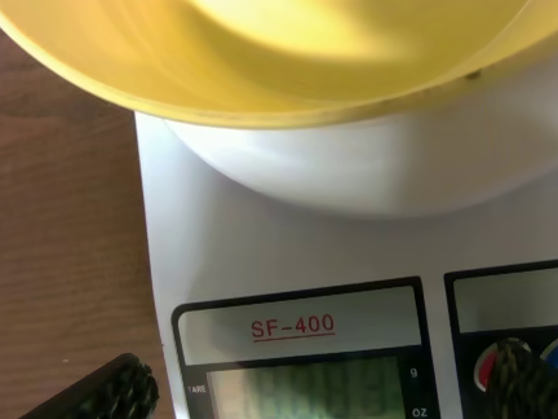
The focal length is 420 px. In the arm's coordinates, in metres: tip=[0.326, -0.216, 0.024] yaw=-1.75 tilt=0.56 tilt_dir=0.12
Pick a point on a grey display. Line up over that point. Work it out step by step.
Grey display: pixel (310, 392)
Where the gripper would land: (325, 362)
Error right in the image: about -0.004 m
Error up in the image: about -0.009 m
Image right, in the arm's axes = (cos(yaw), sin(yaw)) = (cos(-1.75), sin(-1.75)) = (-0.178, -0.984)
Image up, in the arm's axes = (-sin(yaw), cos(yaw)) = (0.984, -0.178)
Move = error right * image right + error up * image up = -0.004 * (-0.178, -0.984) + (-0.009) * (0.984, -0.178) = (-0.008, 0.006) m
New position = tip + move = (0.326, -0.216) + (-0.008, 0.006) = (0.318, -0.210) m
Length of the move = sqrt((-0.008)^2 + 0.006^2) = 0.010 m
Lined up before the move (within 0.02 m)? 0.010 < 0.02, so yes
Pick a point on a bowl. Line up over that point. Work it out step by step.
Bowl: pixel (252, 60)
Where the gripper would land: (325, 362)
Error right in the image: about -0.014 m
Error up in the image: about 0.071 m
Image right, in the arm's axes = (cos(yaw), sin(yaw)) = (cos(-1.75), sin(-1.75)) = (-0.178, -0.984)
Image up, in the arm's axes = (-sin(yaw), cos(yaw)) = (0.984, -0.178)
Move = error right * image right + error up * image up = -0.014 * (-0.178, -0.984) + 0.071 * (0.984, -0.178) = (0.072, 0.001) m
New position = tip + move = (0.326, -0.216) + (0.072, 0.001) = (0.398, -0.215) m
Length of the move = sqrt(0.072^2 + 0.001^2) = 0.072 m
Lined up before the move (within 0.02 m)? 0.072 >= 0.02, so no
